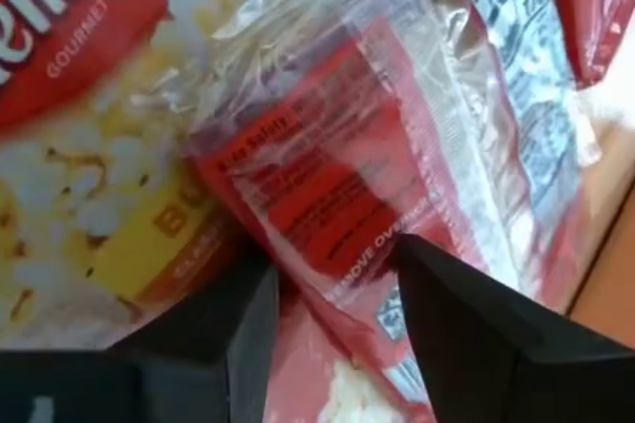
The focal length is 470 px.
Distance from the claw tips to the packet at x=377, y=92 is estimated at 0.038 metres.
